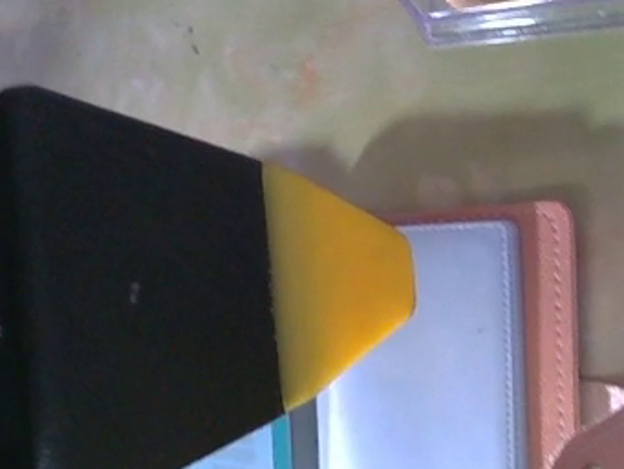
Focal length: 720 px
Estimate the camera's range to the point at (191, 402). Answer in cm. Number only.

9.7

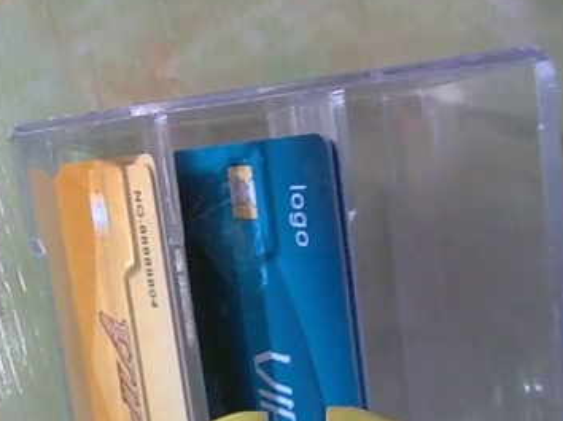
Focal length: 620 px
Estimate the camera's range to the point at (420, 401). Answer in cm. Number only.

17.0

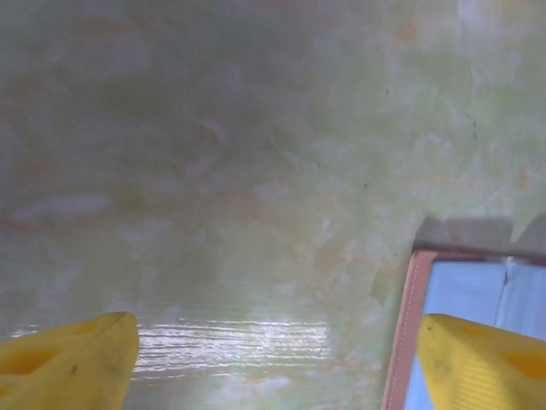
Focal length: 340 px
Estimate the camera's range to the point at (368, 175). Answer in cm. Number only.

16.9

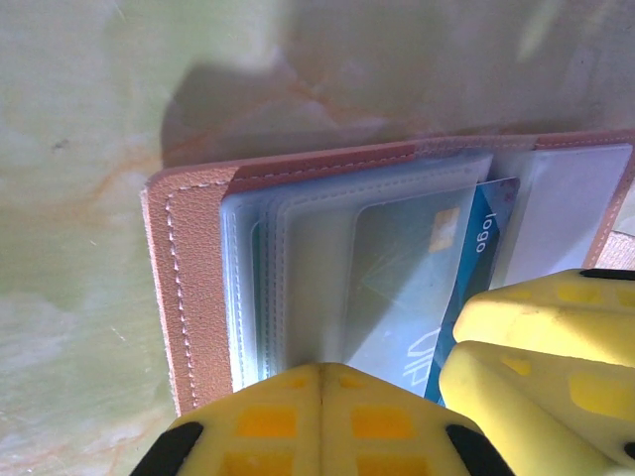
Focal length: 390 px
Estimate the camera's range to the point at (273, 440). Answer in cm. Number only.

6.0

